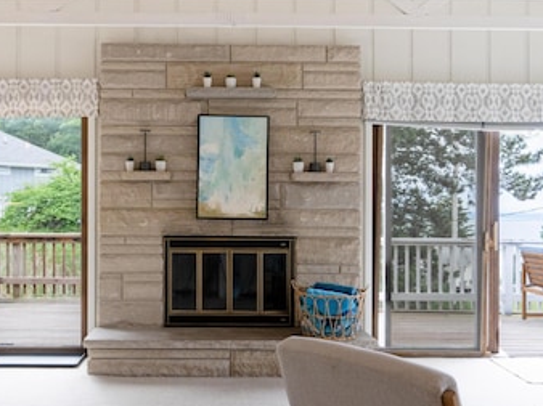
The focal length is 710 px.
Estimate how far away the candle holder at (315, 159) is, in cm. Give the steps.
Edge pixels: (315, 129), (315, 172)
Physical size: about 33.7 cm
Apparent size = 172 - 129 = 43 px
Distance from the camera = focal length * physical size / apparent size = 710 * 33.7 / 43 = 556.4 cm
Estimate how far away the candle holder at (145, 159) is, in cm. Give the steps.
Edge pixels: (146, 128), (146, 170)
Physical size: about 33.1 cm
Apparent size = 170 - 128 = 42 px
Distance from the camera = focal length * physical size / apparent size = 710 * 33.1 / 42 = 559.5 cm
